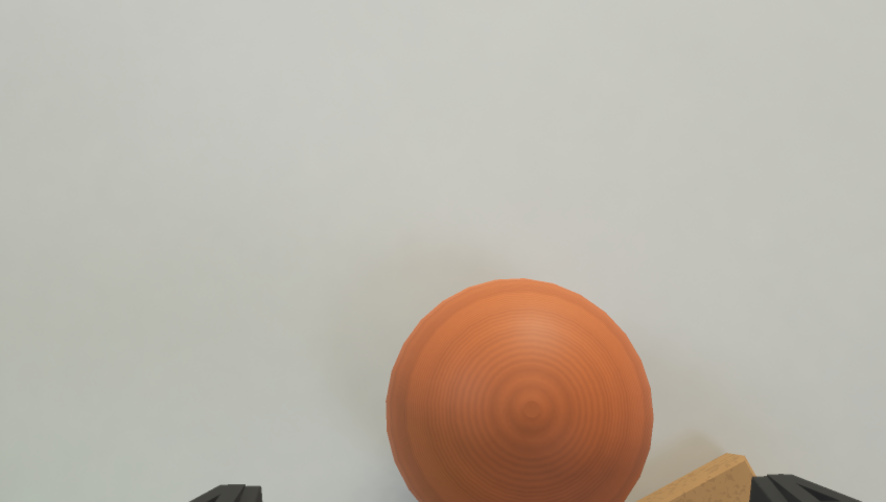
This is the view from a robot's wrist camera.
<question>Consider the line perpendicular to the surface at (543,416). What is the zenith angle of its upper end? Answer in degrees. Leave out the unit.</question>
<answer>9</answer>
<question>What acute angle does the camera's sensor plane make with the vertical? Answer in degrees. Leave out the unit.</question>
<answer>78</answer>
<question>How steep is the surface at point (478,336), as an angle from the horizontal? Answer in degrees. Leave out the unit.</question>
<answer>36</answer>
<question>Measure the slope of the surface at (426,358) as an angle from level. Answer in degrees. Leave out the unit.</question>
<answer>50</answer>
